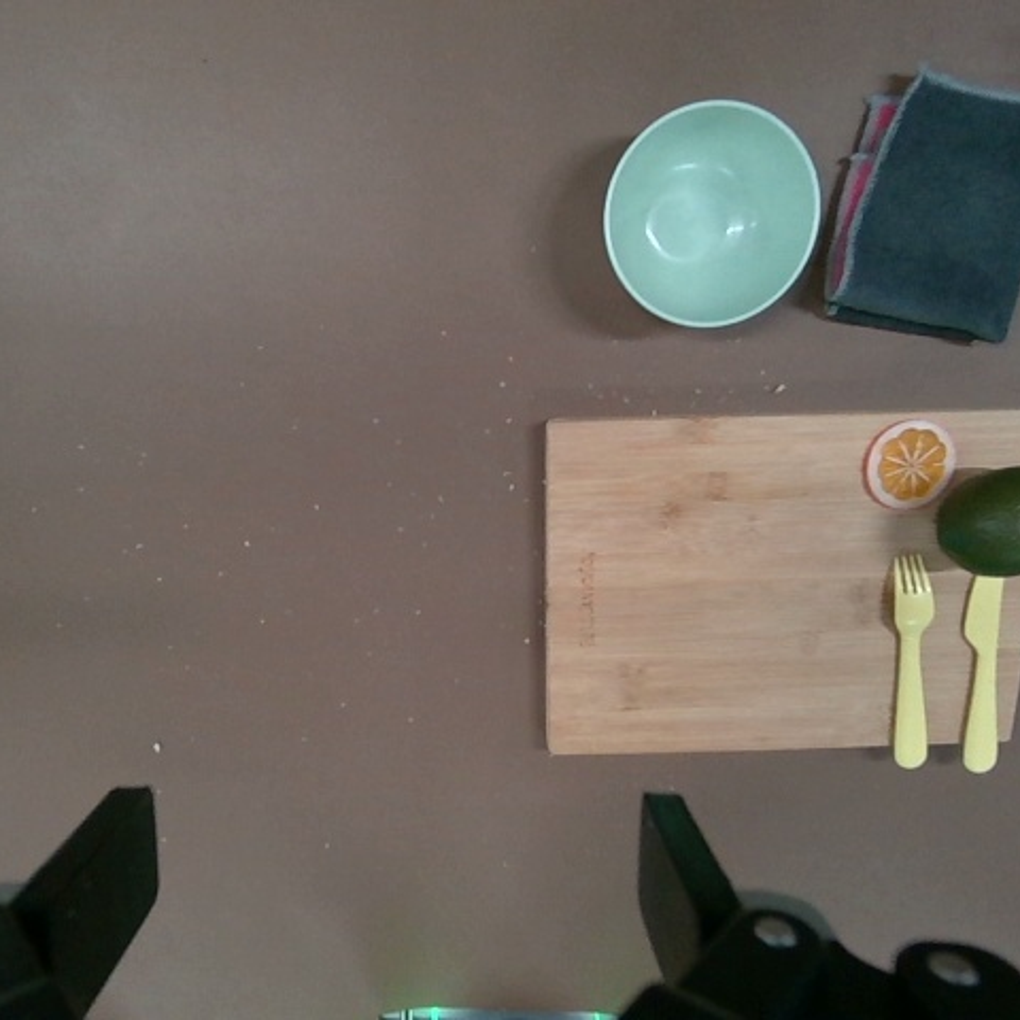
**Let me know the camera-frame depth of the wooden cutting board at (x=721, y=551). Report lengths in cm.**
roughly 54.4 centimetres

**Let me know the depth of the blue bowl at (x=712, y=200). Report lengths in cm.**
roughly 48.9 centimetres

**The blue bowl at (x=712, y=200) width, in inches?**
roughly 4.6 inches

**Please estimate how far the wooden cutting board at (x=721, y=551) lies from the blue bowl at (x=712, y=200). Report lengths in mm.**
roughly 220 millimetres

